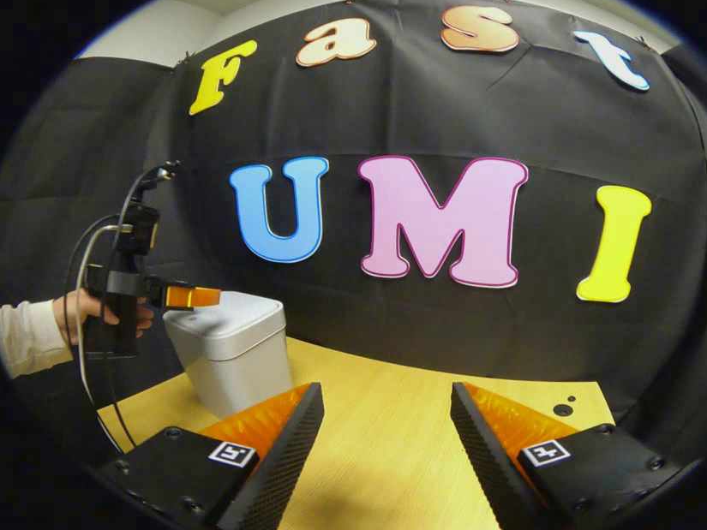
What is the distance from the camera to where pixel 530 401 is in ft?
1.617

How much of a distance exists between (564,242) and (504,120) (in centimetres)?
31.8

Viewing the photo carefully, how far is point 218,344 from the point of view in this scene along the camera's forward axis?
397 mm

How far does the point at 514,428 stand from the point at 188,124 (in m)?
1.268

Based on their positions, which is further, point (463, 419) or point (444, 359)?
point (444, 359)

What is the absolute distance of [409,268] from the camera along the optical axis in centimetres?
61.0

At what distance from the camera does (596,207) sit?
1.251 feet

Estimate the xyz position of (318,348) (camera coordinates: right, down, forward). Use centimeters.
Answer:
(-11.8, 30.3, 83.7)

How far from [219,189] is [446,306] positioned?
0.803 meters

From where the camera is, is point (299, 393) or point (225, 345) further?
point (225, 345)

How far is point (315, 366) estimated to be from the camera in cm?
73.2

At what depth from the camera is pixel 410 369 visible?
708 millimetres

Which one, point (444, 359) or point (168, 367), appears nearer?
point (444, 359)

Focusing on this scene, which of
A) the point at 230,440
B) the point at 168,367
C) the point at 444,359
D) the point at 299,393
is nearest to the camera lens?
the point at 230,440

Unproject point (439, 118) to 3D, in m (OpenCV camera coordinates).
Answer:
(0.173, -0.361, 0.491)

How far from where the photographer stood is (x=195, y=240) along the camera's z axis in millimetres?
948

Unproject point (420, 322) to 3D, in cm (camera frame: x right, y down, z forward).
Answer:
(16.4, 16.2, 64.9)

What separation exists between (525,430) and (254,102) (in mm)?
965

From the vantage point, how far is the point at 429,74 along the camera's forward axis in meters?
0.467

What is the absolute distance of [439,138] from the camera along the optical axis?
0.504m

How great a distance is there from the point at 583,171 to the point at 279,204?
743mm

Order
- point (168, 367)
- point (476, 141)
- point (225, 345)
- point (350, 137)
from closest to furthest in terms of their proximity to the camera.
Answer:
1. point (225, 345)
2. point (476, 141)
3. point (350, 137)
4. point (168, 367)

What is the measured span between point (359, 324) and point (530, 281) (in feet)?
1.508
